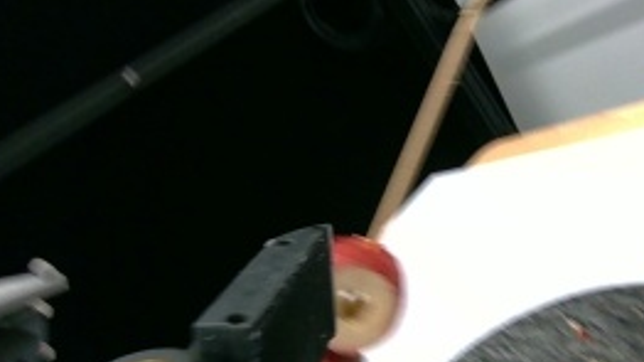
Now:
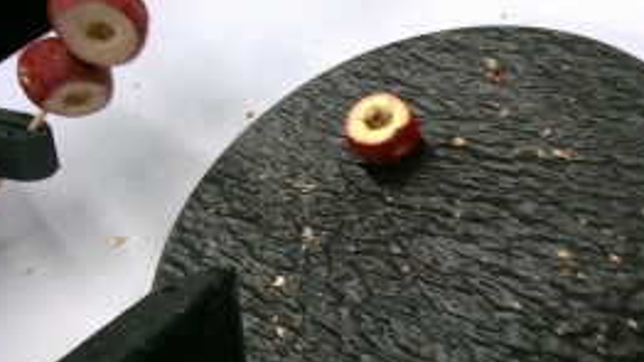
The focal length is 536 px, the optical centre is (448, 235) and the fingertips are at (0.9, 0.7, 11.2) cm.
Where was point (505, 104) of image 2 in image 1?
[597, 359]
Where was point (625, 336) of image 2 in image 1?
out of view
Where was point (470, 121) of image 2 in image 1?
out of view
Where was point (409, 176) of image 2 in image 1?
out of view
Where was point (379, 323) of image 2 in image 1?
out of view
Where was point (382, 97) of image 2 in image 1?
out of view
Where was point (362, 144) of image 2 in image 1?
out of view
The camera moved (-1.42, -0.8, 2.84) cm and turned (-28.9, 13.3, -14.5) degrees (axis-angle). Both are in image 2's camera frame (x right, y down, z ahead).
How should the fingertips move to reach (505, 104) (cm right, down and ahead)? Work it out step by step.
Same point in image 1: (597, 359)
Lens distortion: small
Corrected for the turn = (597, 359) rotated by (28.9, -13.3, 14.5) degrees = (468, 102)
Shift in x = 468 − 505 = -37 px
Pixels from centre = 468 − 448 = 20 px
Depth = (focal length × move right − pixels from centre × move ahead) ÷ shift = (536 × (-1.42) − 20 × 2.84) ÷ (-37) = (-761.12 − 56.8) ÷ (-37) = -817.92 ÷ (-37) = 22.1 cm
Right of the camera = (x − centre x) × depth ÷ focal length = (505 − 448) × 22.1 ÷ 536 = 2.4 cm
Down from the camera = (y − centre y) × depth ÷ focal length = (104 − 235) × 22.1 ÷ 536 = -5.4 cm
Offset = (right, down, depth) − fingertips = (2.4, -5.4, 22.1) − (0.9, 0.7, 11.2) = (1.5, -6.1, 10.9) cm
Would closing now pinch that exact spot? no
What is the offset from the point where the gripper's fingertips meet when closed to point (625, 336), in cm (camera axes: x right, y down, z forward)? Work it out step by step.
Same point in image 1: out of view, so can't triangulate
Depth by eye ≈ 15.3 cm
Right of the camera = (x − centre x) × depth ÷ focal length = (625 − 448) × 15.3 ÷ 536 = 5.1 cm
Down from the camera = (y − centre y) × depth ÷ focal length = (336 − 235) × 15.3 ÷ 536 = 2.9 cm
Offset = (right, down, depth) − fingertips = (5.1, 2.9, 15.3) − (0.9, 0.7, 11.2) = (4.2, 2.2, 4.1) cm
Would closing now pinch that exact spot? no
